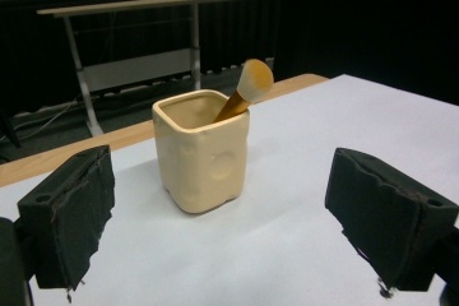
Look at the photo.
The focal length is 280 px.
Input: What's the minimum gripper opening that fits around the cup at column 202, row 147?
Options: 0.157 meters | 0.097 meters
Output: 0.097 meters
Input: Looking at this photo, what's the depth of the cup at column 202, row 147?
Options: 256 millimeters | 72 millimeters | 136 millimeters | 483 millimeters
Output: 256 millimeters
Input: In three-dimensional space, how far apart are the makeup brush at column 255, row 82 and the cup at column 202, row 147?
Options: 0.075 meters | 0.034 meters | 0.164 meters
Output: 0.075 meters
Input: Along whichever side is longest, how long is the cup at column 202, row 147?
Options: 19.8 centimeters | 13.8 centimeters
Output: 13.8 centimeters
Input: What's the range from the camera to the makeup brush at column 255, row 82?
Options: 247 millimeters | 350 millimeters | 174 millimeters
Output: 247 millimeters
